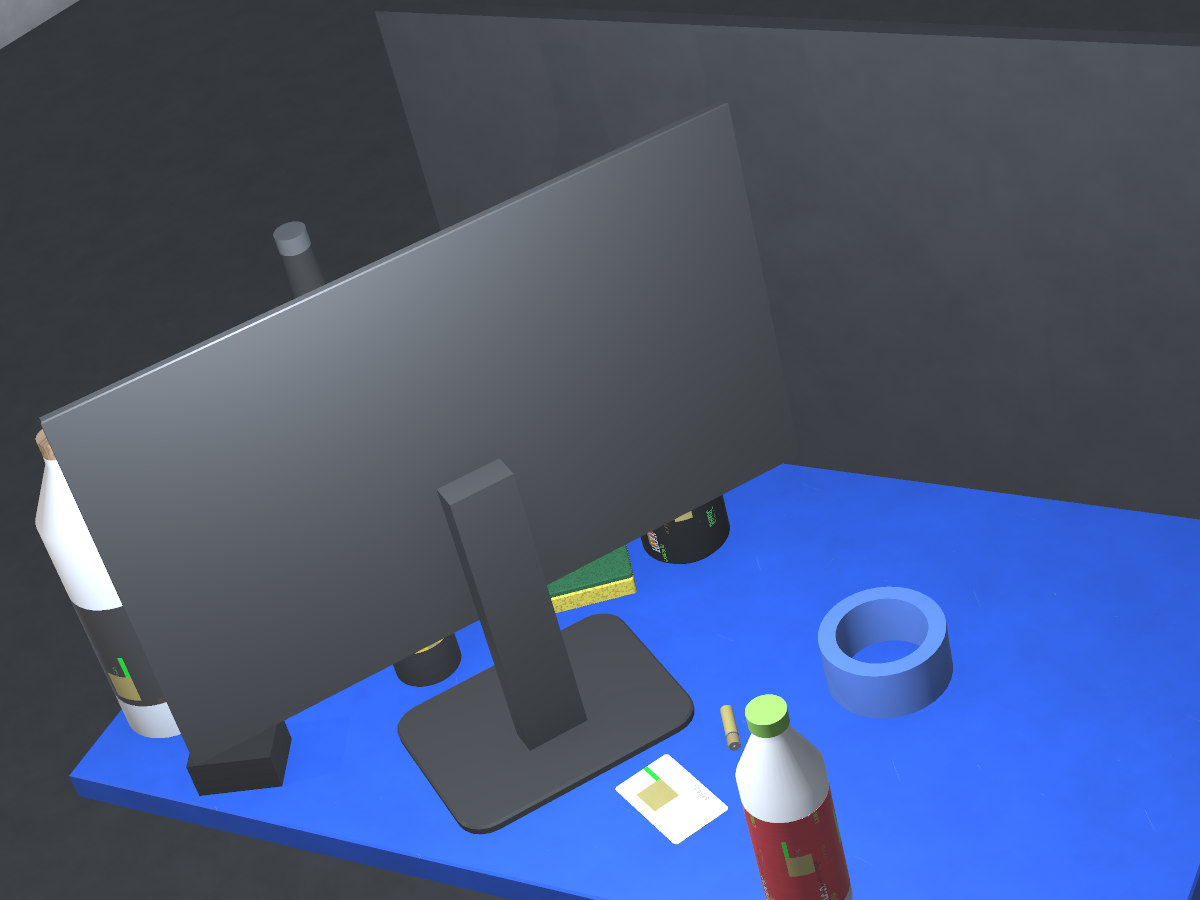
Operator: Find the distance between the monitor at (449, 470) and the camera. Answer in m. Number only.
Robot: 1.80
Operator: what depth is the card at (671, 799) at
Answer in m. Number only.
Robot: 1.88
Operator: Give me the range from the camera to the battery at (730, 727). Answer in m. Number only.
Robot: 1.92
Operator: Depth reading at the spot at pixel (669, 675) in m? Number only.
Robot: 1.98
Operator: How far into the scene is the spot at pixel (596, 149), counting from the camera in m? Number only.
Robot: 2.35
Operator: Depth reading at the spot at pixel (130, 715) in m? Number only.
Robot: 2.06
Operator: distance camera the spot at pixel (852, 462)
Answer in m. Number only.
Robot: 2.47
